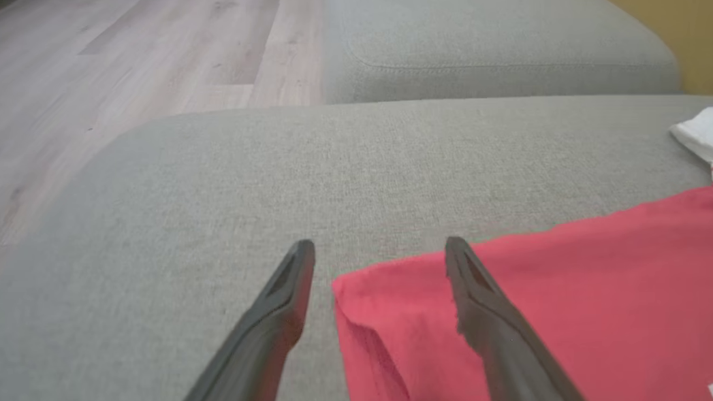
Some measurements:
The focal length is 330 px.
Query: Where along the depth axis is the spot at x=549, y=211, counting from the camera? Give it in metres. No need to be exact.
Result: 0.20 metres
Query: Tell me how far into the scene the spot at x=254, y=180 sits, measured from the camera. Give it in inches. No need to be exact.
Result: 10 inches
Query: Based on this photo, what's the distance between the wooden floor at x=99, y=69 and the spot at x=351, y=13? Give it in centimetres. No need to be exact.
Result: 114 centimetres
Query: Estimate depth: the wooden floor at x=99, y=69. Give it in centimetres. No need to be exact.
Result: 124 centimetres
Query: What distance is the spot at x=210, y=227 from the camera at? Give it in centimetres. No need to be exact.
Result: 22 centimetres
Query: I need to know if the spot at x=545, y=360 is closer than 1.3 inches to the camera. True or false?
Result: false
